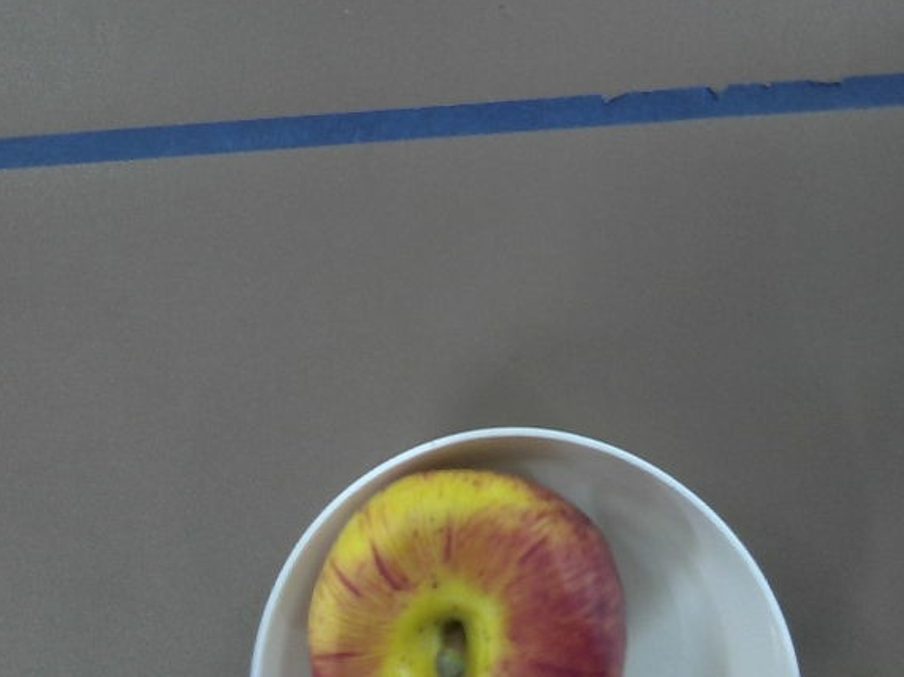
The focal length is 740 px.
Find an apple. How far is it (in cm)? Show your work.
Pixel: (467, 584)
Edge pixels: (320, 573), (618, 573)
Span in pixels = 618 - 320 = 298 px
Actual span ≈ 6.7 cm
Distance from the camera = focal length · actual span / span in pixels = 740 · 6.7 / 298 = 16.6 cm
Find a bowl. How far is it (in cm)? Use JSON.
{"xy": [714, 590], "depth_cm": 18.5}
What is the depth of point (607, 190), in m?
0.215
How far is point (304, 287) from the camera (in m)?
0.217
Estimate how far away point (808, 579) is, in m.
0.204
